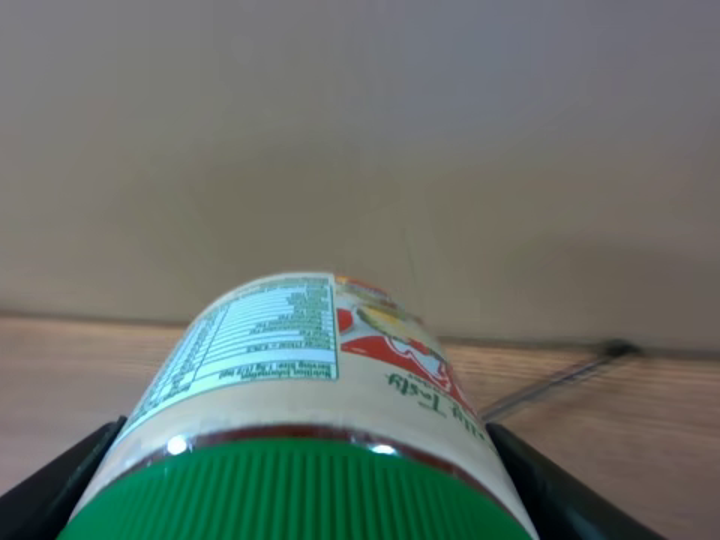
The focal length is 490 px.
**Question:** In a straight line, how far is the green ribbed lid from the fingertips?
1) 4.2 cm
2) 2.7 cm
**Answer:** 1

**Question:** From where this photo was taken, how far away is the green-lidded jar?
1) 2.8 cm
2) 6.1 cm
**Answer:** 2

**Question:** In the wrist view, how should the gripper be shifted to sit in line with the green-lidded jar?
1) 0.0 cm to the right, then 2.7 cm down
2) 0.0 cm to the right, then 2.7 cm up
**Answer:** 2

